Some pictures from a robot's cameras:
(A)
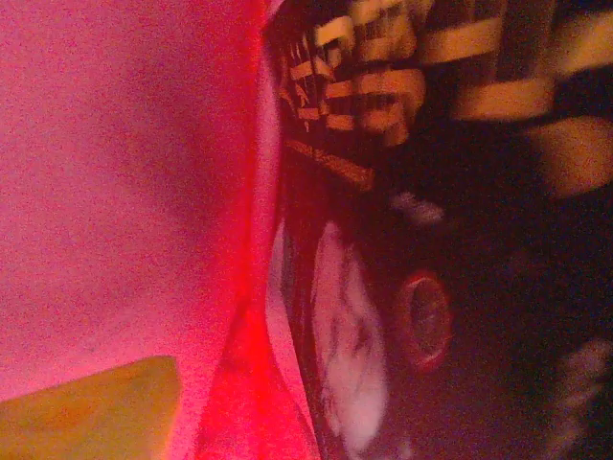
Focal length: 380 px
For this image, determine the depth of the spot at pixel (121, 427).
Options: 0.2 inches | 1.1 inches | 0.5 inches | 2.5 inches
2.5 inches
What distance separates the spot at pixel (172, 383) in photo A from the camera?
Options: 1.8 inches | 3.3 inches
3.3 inches
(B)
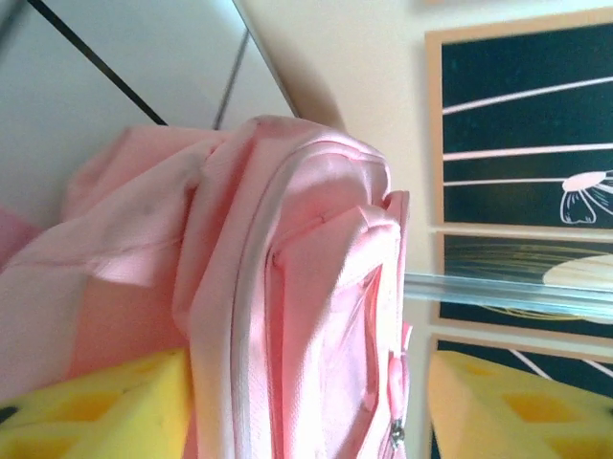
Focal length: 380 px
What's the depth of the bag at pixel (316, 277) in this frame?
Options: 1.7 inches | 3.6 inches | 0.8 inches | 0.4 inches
3.6 inches
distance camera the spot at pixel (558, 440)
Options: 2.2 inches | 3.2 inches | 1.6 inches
2.2 inches
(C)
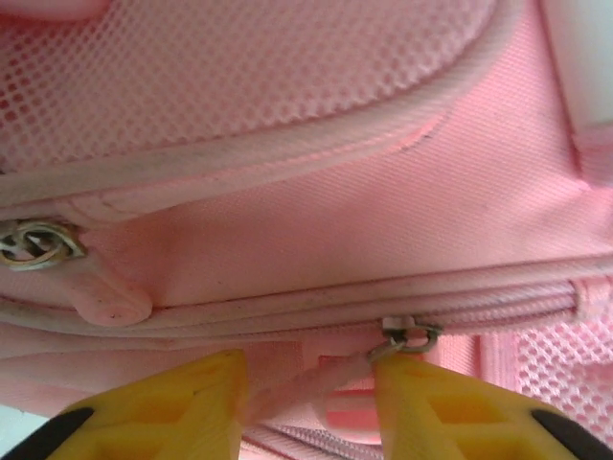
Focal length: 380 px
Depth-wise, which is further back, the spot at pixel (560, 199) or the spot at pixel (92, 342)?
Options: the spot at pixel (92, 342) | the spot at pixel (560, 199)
the spot at pixel (92, 342)
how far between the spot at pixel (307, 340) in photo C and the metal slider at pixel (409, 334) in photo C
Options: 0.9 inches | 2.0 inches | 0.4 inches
0.9 inches
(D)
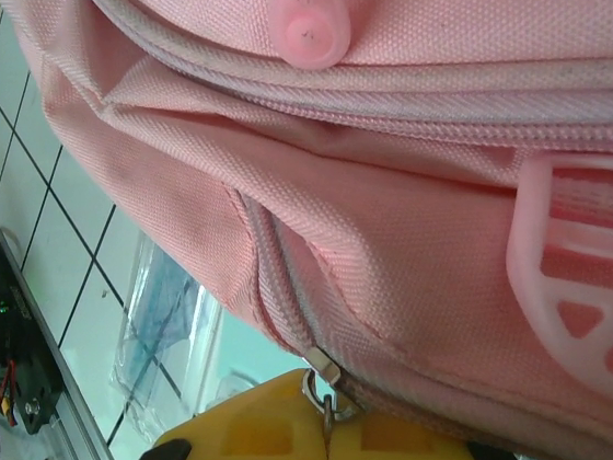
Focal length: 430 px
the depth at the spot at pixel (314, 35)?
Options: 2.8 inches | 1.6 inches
2.8 inches
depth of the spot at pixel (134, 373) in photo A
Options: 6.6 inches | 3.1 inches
3.1 inches
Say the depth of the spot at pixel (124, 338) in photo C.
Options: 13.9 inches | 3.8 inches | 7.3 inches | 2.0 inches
3.8 inches
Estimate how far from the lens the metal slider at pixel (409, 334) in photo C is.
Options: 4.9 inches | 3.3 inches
3.3 inches
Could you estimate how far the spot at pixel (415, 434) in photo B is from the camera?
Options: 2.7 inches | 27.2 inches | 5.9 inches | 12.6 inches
27.2 inches
